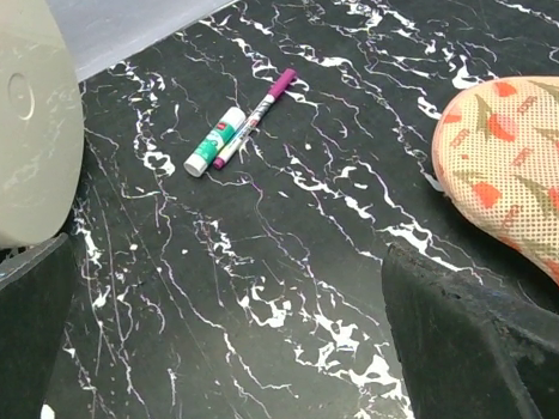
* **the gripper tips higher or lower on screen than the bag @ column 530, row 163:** lower
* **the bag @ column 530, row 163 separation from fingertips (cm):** 32.6
